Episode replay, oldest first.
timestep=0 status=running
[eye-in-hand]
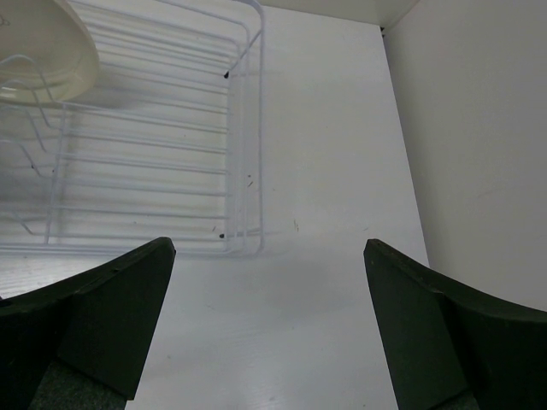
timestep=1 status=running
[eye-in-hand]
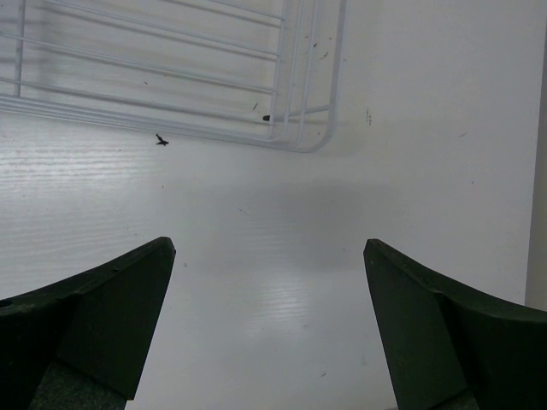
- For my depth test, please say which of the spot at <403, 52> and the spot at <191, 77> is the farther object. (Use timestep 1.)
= spot at <403, 52>
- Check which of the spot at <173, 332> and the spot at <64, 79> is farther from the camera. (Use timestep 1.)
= spot at <173, 332>
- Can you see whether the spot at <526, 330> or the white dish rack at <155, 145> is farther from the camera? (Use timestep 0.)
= white dish rack at <155, 145>
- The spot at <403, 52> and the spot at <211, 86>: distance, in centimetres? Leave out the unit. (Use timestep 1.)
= 20.2
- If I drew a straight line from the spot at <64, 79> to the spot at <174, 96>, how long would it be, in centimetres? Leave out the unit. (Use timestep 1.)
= 8.5
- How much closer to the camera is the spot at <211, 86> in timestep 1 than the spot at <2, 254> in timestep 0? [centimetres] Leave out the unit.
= 5.2
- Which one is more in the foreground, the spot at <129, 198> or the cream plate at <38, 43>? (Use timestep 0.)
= cream plate at <38, 43>
